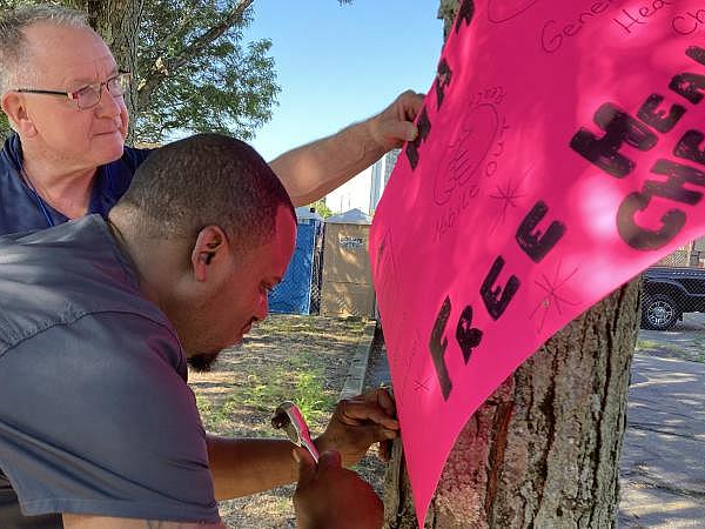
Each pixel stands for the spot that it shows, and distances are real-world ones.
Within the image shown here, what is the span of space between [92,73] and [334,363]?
6.85 meters

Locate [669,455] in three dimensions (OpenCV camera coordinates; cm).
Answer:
(268, 162, 590)

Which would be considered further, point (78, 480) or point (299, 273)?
point (299, 273)

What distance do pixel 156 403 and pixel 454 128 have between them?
78cm

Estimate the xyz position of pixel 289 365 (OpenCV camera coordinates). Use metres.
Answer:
(-0.76, 1.22, 8.28)

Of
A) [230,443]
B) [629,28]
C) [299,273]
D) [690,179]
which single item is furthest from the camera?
[299,273]

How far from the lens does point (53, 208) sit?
6.70 feet

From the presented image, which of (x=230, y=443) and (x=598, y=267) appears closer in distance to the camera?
(x=598, y=267)

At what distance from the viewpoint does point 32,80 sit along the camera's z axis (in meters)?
2.04

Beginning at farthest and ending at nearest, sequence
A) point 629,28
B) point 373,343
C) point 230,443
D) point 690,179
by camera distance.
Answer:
point 373,343
point 230,443
point 629,28
point 690,179

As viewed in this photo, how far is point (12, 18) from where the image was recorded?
2067 millimetres

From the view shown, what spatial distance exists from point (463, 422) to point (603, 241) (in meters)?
0.32

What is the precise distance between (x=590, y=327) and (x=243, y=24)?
13.2 meters

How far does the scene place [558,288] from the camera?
2.95 feet

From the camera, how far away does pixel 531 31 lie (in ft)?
3.82

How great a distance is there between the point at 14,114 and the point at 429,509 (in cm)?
165

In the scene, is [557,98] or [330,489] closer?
[557,98]

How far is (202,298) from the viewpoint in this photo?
3.92 ft

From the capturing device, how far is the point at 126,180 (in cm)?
224

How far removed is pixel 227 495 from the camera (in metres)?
1.90

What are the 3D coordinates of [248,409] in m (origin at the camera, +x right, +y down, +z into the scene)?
(-0.91, 1.27, 5.99)

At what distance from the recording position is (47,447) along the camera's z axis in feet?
2.87

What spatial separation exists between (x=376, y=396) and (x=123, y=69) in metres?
4.97
